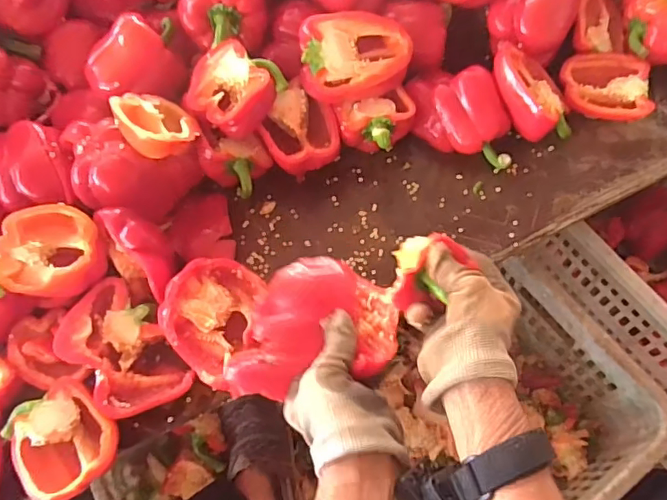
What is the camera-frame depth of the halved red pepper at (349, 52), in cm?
54.5
